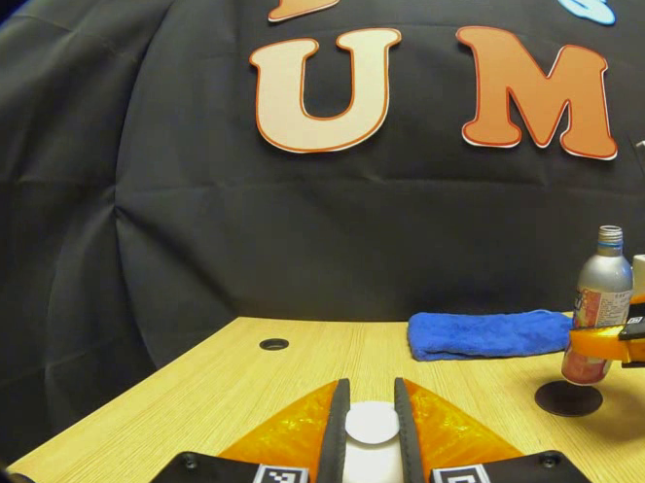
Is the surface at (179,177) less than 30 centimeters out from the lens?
no
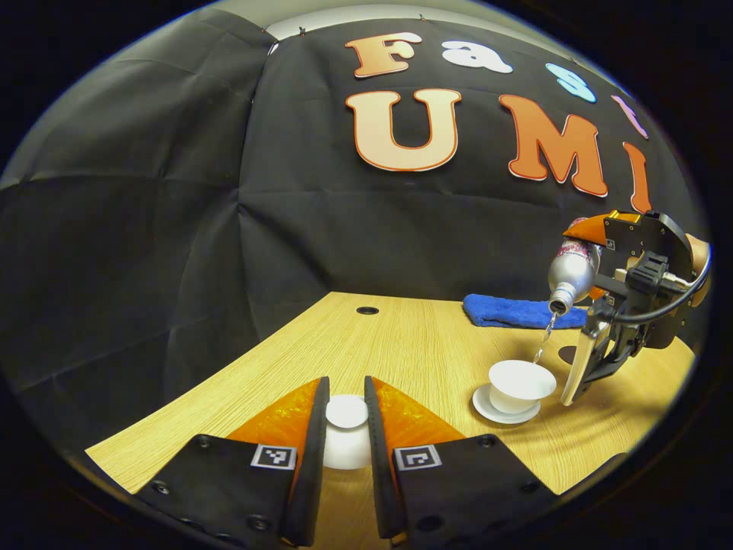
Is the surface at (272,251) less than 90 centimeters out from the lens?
yes
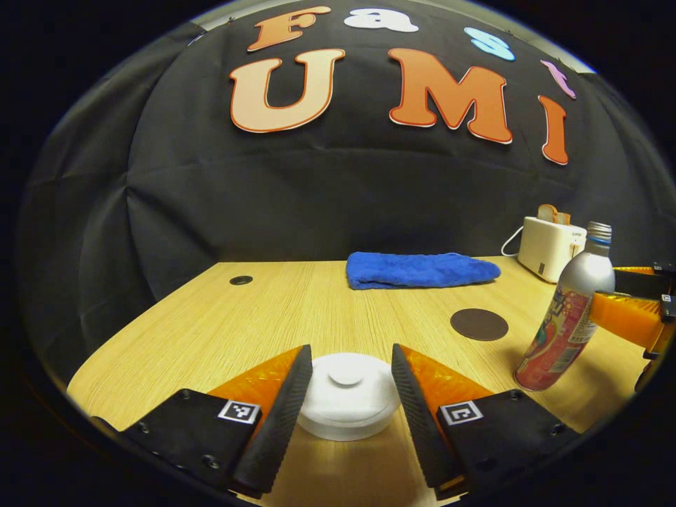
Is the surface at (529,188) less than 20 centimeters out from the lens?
no
